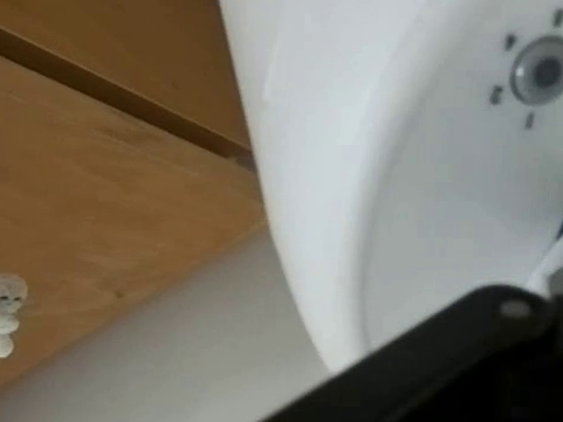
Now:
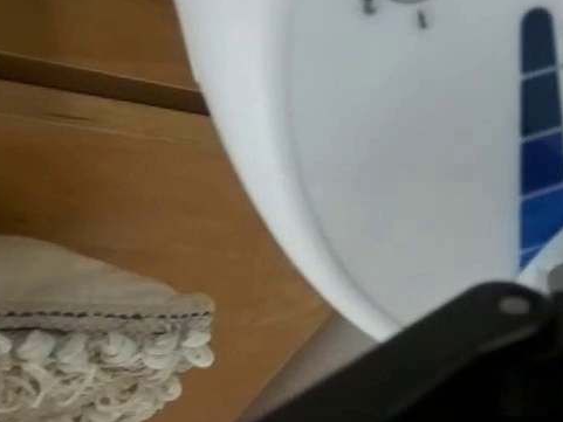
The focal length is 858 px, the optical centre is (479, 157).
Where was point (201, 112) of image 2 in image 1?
[57, 78]
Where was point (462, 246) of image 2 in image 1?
hidden
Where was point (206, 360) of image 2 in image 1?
[4, 350]
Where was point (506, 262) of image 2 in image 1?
hidden
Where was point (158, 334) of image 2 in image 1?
out of view
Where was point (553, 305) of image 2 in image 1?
on the gripper
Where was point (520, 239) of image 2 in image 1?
hidden
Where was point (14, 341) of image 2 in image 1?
out of view
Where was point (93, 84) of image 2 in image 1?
out of view
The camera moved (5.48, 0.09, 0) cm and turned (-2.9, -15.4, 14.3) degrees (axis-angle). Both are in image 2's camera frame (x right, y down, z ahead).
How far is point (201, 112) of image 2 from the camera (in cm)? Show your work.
In image 1: (57, 78)
Lens distortion: small
Corrected for the turn = (57, 78) rotated by (2.9, 15.4, -14.3) degrees = (302, 114)
Disparity in x = 302 - 201 = 101 px
Pixels from centre = 302 - 479 = -177 px
Depth = (focal length * move right - pixels from centre * move ahead) / disparity = (858 * 5.48 - (-177) * 0) / 101 = (4701.84 - 0) / 101 = 4701.84 / 101 = 46.6 cm
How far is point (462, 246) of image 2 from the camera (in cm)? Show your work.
In image 1: hidden, so can't triangulate
Estimated depth: about 17.8 cm
